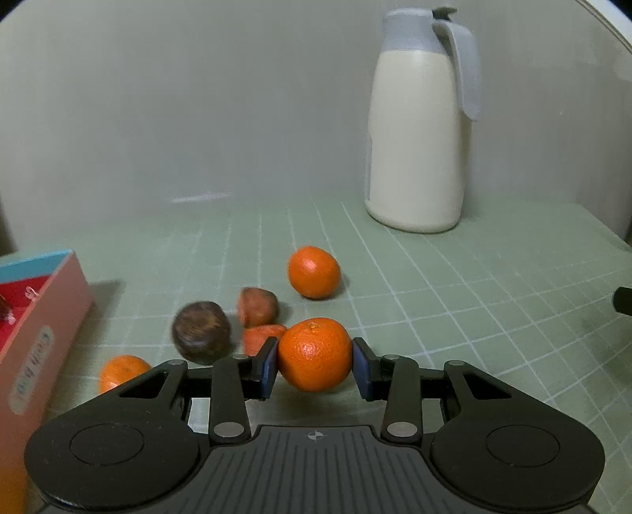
[request] Which is farther from the spot the photo was taken from, point (119, 376) or point (348, 258)?
(A) point (119, 376)
(B) point (348, 258)
[reply] (B) point (348, 258)
[request] Calculate the distance from point (205, 313) to point (412, 74).
(A) 73.3 cm
(B) 45.9 cm
(C) 28.7 cm
[reply] (C) 28.7 cm
[request] What's the camera's distance to point (80, 272)?
(A) 20.7 cm
(B) 39.1 cm
[reply] (A) 20.7 cm
